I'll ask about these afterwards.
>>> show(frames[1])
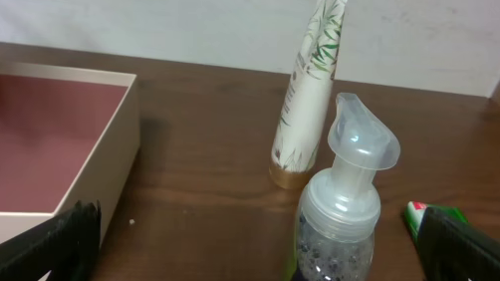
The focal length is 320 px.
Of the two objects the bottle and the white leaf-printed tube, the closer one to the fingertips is the bottle.
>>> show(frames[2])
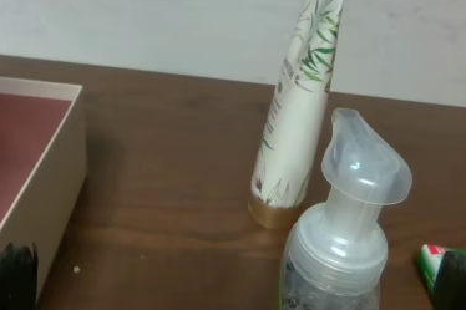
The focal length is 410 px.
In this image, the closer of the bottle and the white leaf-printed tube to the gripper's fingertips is the bottle.
